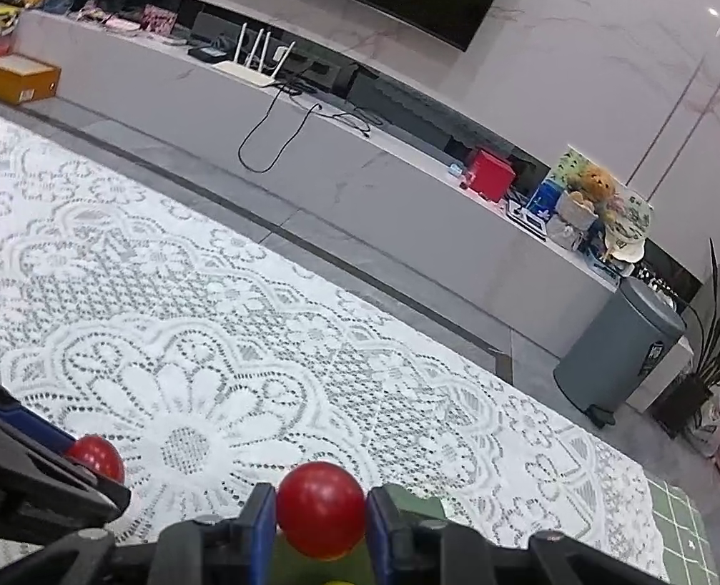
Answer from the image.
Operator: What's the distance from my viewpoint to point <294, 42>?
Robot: 174.6 centimeters
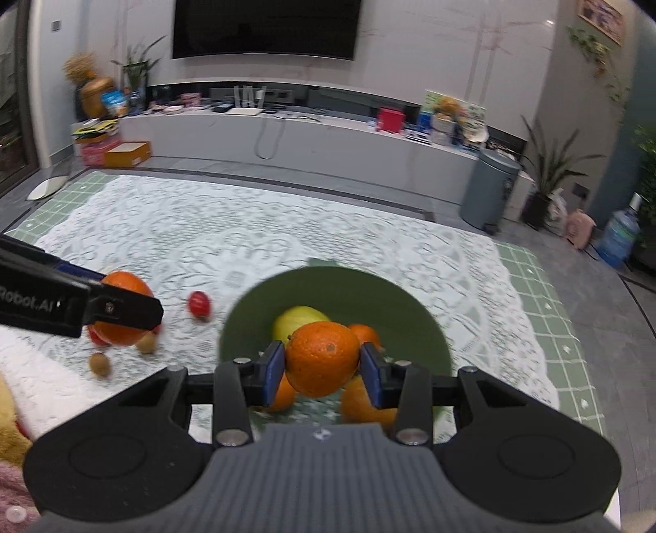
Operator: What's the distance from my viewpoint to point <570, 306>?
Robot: 111.0 centimeters
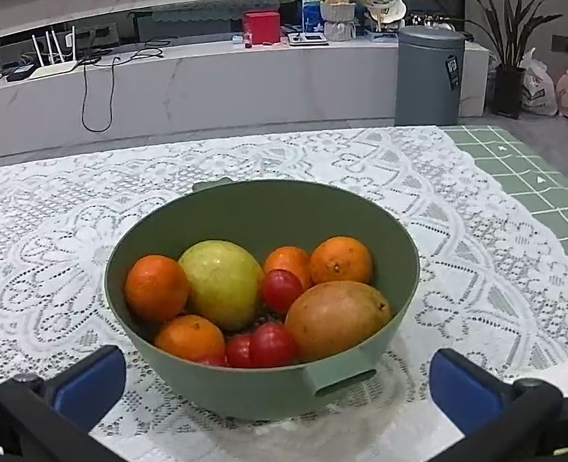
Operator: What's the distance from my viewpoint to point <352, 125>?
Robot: 181.8 centimeters
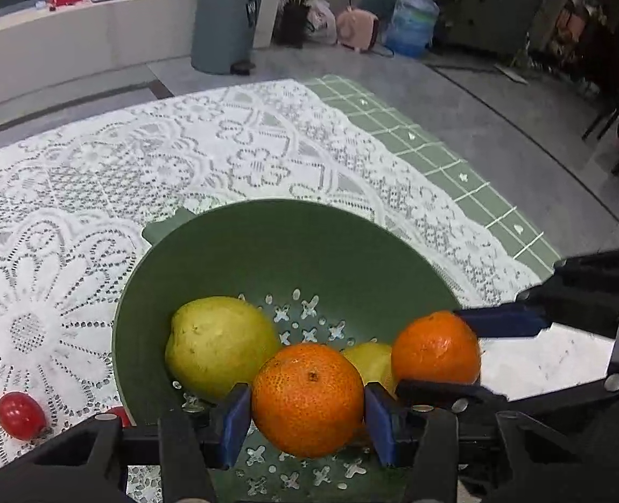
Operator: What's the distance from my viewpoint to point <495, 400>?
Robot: 13.2 centimeters
